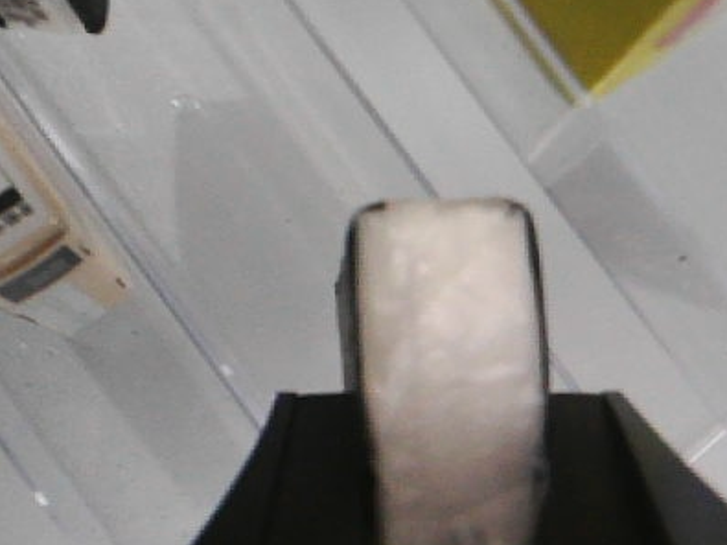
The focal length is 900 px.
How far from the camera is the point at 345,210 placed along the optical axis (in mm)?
283

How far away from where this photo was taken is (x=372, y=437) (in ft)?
0.322

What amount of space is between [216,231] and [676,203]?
0.495ft

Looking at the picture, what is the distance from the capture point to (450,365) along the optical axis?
9.8cm

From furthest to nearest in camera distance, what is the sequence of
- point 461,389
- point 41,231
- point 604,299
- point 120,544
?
1. point 604,299
2. point 120,544
3. point 41,231
4. point 461,389

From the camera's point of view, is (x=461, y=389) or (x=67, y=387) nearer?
(x=461, y=389)

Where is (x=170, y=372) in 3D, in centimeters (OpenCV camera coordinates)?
(-5.5, 2.9, 27.0)

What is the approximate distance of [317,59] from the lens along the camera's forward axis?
0.289 m

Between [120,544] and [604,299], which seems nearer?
[120,544]

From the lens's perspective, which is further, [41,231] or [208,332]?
[208,332]

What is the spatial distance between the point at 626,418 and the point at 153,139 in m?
0.204

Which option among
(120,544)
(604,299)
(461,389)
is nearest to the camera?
(461,389)

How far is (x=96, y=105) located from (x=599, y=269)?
0.164 metres

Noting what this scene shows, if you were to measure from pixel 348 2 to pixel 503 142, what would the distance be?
0.068 meters

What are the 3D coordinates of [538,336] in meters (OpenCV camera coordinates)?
(0.020, 0.007, 0.100)

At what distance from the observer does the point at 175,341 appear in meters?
0.271

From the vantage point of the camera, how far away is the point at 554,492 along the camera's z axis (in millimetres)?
97

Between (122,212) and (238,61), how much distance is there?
5.9 cm

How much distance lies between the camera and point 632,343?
28.8 centimetres

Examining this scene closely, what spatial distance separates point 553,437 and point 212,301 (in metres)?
0.181

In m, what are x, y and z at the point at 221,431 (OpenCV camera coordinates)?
(-0.040, 0.046, 0.269)

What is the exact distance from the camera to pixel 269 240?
27.8cm

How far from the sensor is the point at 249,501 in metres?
0.095
